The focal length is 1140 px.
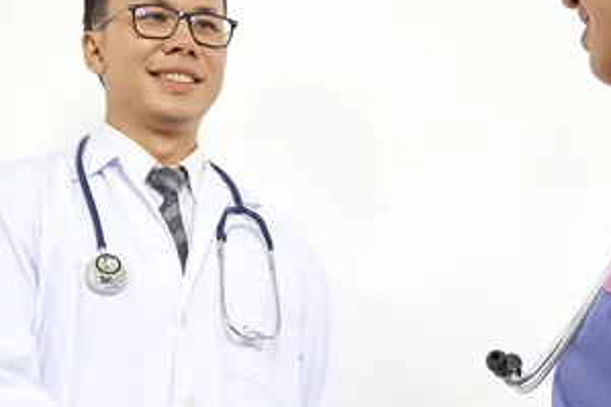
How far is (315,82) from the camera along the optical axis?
2278 mm

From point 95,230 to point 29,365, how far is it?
25 centimetres

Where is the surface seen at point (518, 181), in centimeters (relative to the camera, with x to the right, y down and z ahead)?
(42, -4, 230)

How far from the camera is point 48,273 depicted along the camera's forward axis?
166 cm

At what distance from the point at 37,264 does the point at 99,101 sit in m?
0.60

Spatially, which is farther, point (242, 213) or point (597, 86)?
point (597, 86)

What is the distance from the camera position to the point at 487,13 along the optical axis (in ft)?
7.91

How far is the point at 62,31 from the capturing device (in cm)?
218

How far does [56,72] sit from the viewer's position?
84.9 inches

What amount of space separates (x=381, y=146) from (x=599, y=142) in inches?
17.8

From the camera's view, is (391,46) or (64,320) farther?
(391,46)

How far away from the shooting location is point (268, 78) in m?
2.26

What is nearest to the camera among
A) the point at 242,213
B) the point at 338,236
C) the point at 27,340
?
the point at 27,340

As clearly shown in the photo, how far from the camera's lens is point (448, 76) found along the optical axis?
235 centimetres

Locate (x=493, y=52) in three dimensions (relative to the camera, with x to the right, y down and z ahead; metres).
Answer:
(0.38, -0.31, 2.38)

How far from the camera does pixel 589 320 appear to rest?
81 centimetres

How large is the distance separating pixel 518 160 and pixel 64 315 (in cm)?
106

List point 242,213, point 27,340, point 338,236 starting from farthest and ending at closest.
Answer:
point 338,236, point 242,213, point 27,340

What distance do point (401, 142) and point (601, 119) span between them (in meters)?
0.42

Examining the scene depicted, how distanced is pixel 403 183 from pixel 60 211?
0.78 m

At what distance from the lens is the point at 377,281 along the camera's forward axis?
2.19 meters

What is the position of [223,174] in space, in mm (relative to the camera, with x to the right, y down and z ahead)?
(-139, -49, 1937)

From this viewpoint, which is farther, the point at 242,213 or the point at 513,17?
the point at 513,17
